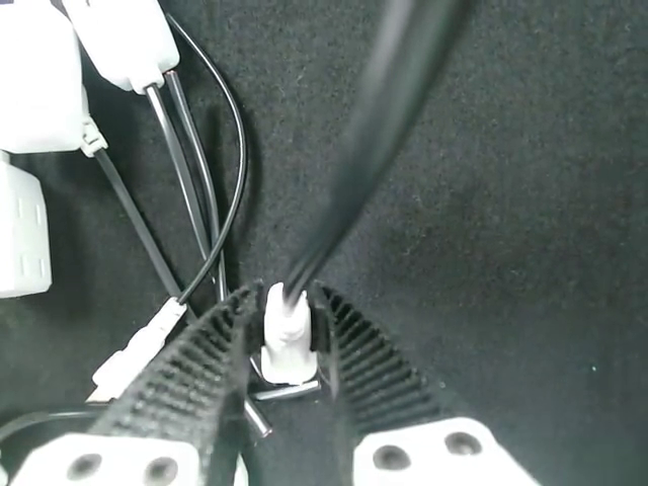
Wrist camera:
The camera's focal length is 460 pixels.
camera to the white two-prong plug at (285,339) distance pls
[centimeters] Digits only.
11.9
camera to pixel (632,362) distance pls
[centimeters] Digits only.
16.4
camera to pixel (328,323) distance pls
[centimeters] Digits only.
11.4
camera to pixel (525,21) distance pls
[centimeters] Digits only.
17.1
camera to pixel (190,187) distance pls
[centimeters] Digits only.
17.5
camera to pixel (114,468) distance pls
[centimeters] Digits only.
7.1
